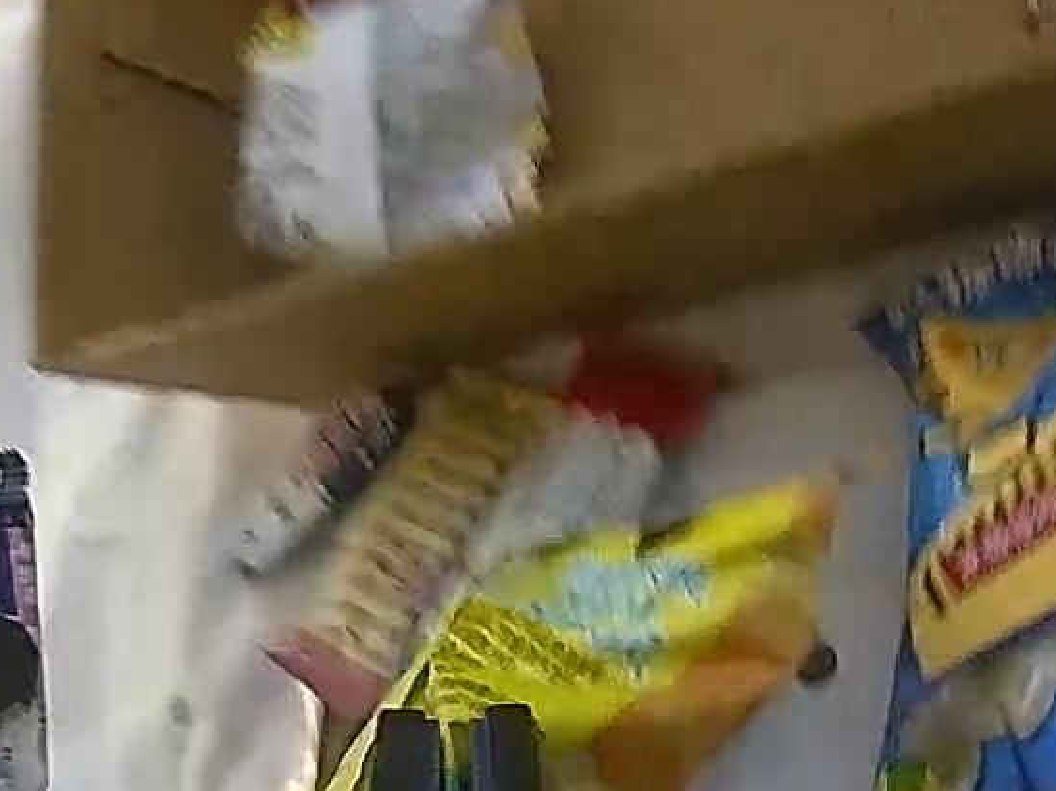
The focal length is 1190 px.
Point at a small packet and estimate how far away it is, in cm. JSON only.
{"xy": [399, 95], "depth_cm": 29.2}
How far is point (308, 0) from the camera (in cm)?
38.1
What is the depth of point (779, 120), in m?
0.28
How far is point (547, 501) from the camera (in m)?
0.28
